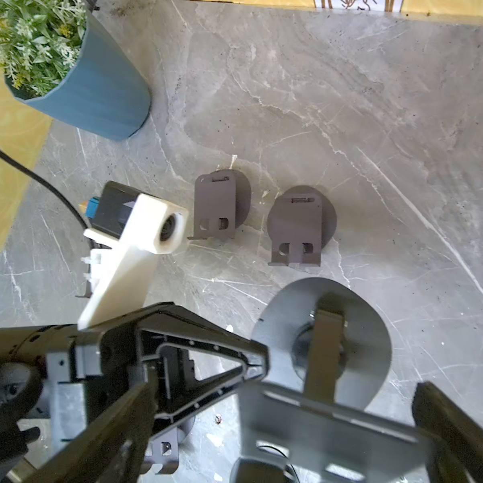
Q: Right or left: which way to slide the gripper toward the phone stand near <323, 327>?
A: right
